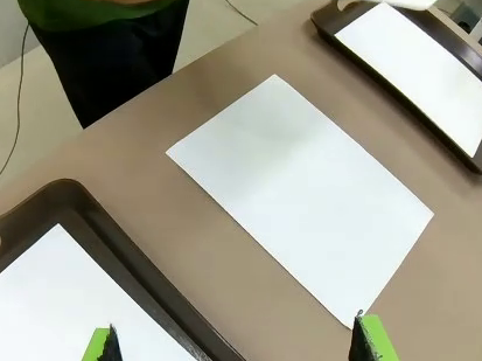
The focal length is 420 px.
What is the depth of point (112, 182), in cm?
46.4
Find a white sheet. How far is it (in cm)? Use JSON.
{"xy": [340, 223], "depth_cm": 49.0}
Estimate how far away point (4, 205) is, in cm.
42.7
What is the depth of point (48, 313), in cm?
38.9
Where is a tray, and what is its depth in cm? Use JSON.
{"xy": [329, 19], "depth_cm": 64.4}
